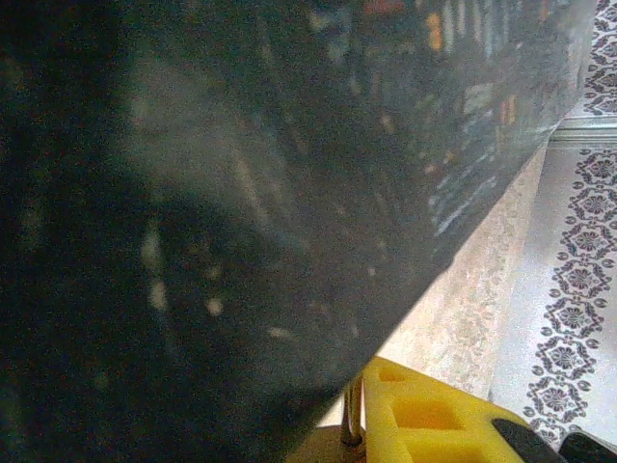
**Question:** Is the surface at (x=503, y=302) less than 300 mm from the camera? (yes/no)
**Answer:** no

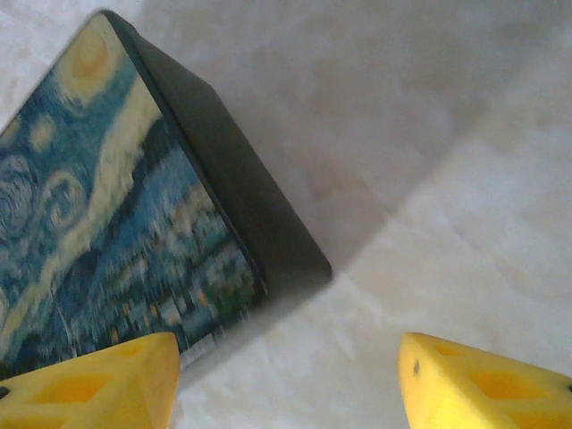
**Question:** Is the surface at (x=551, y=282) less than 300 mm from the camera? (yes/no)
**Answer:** yes

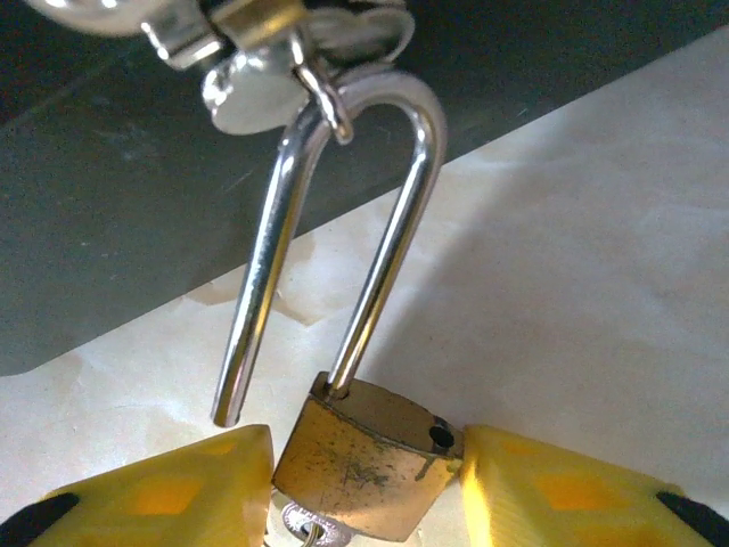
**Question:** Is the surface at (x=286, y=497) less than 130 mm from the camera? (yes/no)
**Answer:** yes

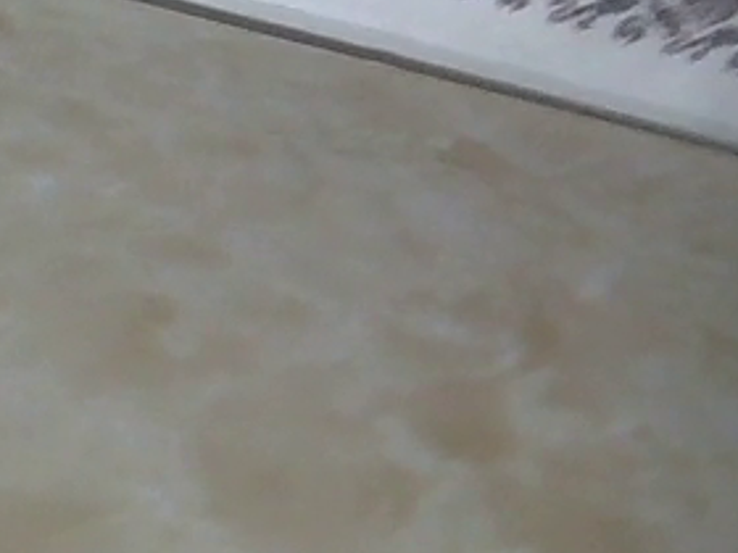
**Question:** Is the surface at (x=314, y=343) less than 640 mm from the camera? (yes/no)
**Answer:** yes

